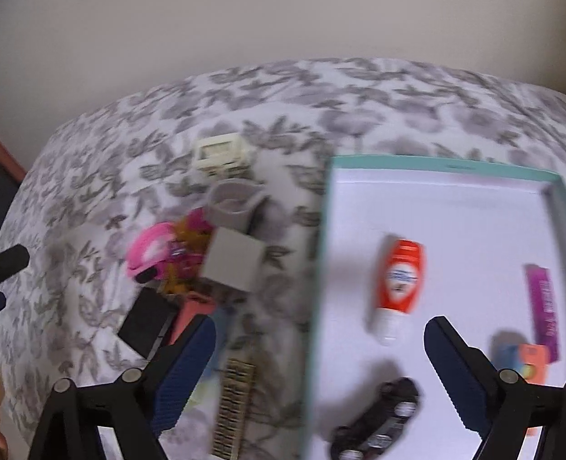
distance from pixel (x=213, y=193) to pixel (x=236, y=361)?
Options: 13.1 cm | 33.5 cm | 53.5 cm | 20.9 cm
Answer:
13.1 cm
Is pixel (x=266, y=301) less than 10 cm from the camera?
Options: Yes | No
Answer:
No
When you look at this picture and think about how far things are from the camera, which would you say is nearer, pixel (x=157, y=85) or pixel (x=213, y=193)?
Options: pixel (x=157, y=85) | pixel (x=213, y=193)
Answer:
pixel (x=213, y=193)
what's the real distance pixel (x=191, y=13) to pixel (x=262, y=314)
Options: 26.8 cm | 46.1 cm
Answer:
46.1 cm
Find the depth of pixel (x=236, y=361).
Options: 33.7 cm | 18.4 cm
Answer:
18.4 cm
